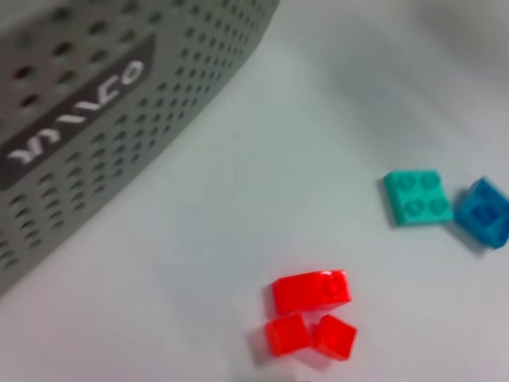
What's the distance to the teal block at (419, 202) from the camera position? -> approx. 27.4 centimeters
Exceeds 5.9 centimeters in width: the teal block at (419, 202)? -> nope
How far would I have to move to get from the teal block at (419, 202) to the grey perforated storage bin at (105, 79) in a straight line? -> approx. 19.8 centimeters
